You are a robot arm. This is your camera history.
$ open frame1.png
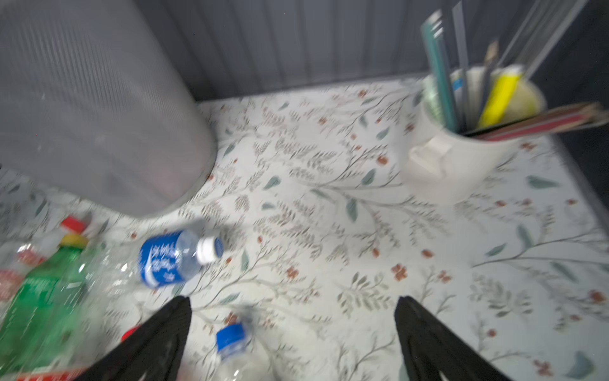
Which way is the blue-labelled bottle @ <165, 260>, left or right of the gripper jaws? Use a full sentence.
The blue-labelled bottle @ <165, 260> lies to the gripper's left.
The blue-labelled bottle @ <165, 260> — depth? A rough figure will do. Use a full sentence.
The blue-labelled bottle @ <165, 260> appears at a camera distance of 25 cm.
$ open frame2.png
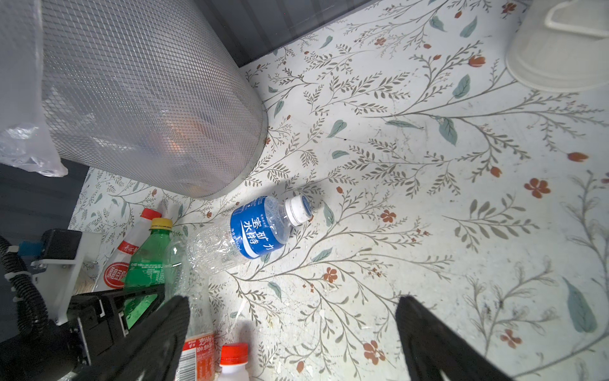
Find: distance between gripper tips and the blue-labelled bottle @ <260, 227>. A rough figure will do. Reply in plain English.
Straight-line range from the fingertips to the blue-labelled bottle @ <260, 227>: 15 cm.
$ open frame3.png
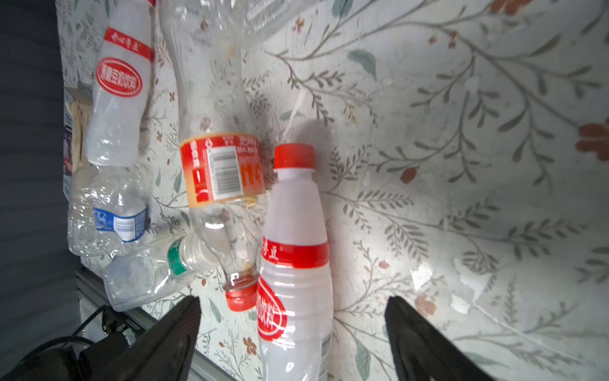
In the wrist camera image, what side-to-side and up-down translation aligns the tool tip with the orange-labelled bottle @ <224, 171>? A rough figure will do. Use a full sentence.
The alignment correction needed for the orange-labelled bottle @ <224, 171> in the end effector's frame is 5 cm left and 3 cm up.
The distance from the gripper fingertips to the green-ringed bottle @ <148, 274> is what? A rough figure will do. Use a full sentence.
The Euclidean distance from the gripper fingertips to the green-ringed bottle @ <148, 274> is 20 cm.
